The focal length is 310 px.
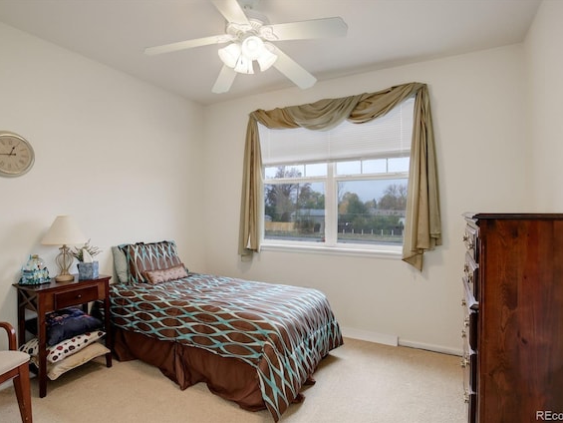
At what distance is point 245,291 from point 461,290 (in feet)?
6.45

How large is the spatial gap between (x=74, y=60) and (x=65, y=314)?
2265mm

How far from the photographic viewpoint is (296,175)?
12.4 ft

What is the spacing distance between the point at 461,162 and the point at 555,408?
2074 millimetres

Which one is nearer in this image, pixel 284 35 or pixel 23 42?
pixel 284 35

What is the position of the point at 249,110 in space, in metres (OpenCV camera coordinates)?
(-0.41, -1.28, 3.93)

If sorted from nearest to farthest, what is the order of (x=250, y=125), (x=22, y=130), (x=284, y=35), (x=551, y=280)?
(x=551, y=280)
(x=284, y=35)
(x=22, y=130)
(x=250, y=125)

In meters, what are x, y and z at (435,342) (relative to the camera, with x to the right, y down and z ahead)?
(1.46, 1.24, 2.93)

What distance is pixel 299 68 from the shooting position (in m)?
2.17

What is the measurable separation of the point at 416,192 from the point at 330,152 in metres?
1.02

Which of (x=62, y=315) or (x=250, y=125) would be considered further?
(x=250, y=125)

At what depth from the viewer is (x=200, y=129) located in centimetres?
427

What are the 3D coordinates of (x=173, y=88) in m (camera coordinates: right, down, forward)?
(-1.28, -1.47, 3.69)

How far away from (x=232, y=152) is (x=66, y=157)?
1.85 metres

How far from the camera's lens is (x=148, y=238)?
3.56 metres

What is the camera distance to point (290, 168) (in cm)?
381

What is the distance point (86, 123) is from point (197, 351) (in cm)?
234

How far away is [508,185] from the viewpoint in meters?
2.67

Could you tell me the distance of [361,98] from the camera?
316 cm

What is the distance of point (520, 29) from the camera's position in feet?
7.92

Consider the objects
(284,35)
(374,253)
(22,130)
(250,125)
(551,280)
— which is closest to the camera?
(551,280)

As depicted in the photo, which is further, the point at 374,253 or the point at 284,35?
the point at 374,253

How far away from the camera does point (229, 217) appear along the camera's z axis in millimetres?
4103
